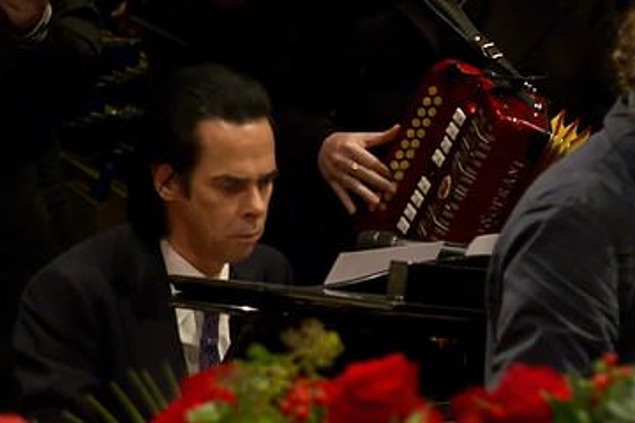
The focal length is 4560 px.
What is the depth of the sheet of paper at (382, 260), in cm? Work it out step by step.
Endpoints: (328, 272), (444, 247)
Real size: about 19.3 cm
Apparent size = sqrt((444 - 328)^2 + (272 - 247)^2) = 119 px
Depth = focal length * real size / apparent size = 4560 * 19.3 / 119 = 739.6 cm
